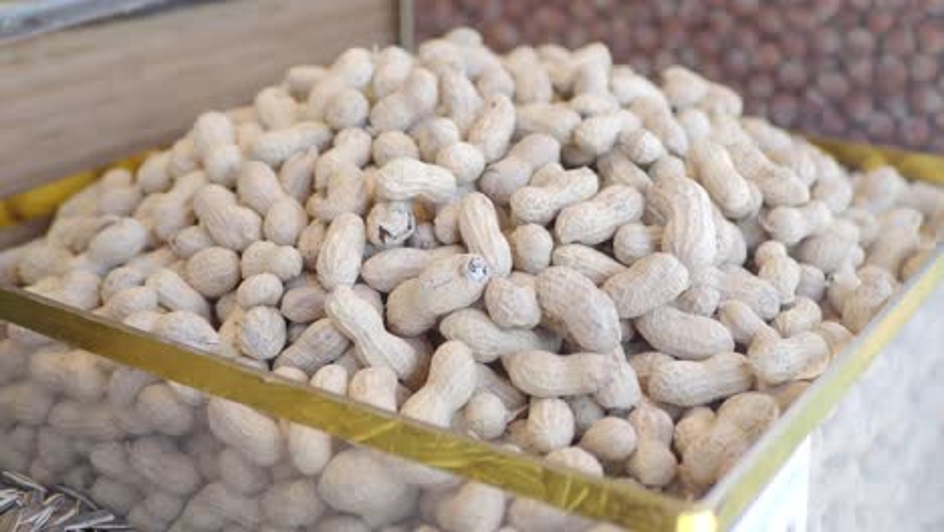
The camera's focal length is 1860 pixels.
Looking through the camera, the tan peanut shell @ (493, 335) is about 23 in away.
